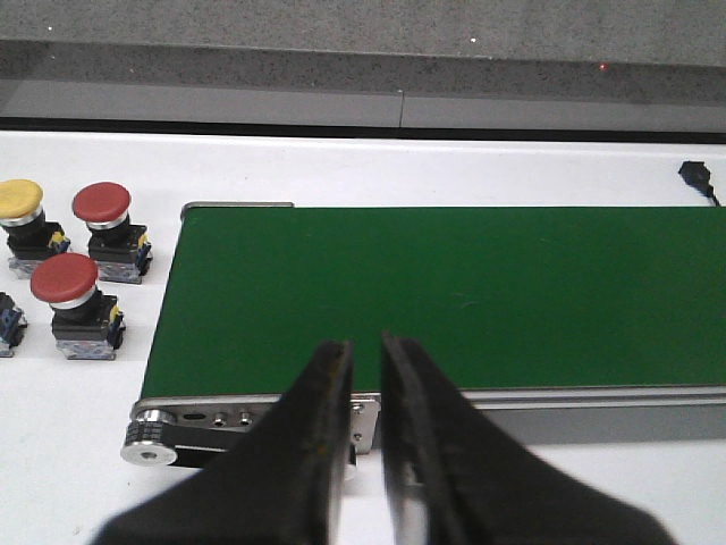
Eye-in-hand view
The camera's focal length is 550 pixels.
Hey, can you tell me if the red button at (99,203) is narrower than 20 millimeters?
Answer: no
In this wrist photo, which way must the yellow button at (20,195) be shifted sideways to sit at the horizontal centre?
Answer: right
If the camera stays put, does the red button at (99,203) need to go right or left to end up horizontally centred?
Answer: right
